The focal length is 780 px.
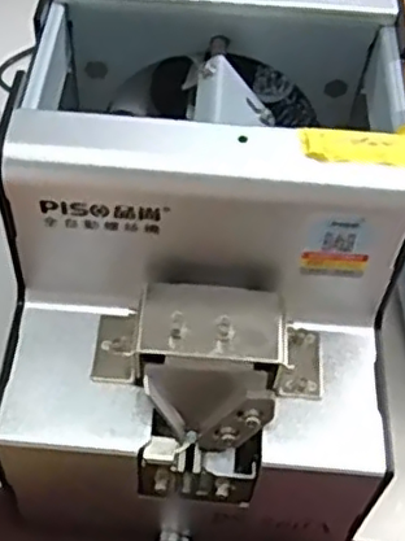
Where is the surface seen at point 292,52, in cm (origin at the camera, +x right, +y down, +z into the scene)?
(3.3, -8.0, 28.6)

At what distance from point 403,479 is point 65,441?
15.1cm

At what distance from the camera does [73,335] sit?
0.26 metres

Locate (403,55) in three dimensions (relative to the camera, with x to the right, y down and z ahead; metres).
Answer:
(0.067, -0.072, 0.260)

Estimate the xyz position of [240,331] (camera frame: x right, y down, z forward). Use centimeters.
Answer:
(1.2, 1.9, 23.8)

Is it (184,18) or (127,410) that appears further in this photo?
(184,18)

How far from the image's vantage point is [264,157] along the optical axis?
22.5cm

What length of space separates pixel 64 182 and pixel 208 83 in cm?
7.1

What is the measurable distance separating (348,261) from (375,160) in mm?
35

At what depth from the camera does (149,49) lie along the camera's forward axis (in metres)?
0.29

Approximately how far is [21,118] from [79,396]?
0.09 m

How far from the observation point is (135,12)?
0.893 feet

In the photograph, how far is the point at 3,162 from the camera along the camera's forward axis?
22.2 cm

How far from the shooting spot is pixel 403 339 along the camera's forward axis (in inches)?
13.81

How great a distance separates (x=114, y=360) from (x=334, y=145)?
99mm

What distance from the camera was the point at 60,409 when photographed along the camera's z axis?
0.25 metres

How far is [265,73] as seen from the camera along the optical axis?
309mm

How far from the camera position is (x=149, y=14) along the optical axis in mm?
274

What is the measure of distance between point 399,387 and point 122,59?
0.599 feet
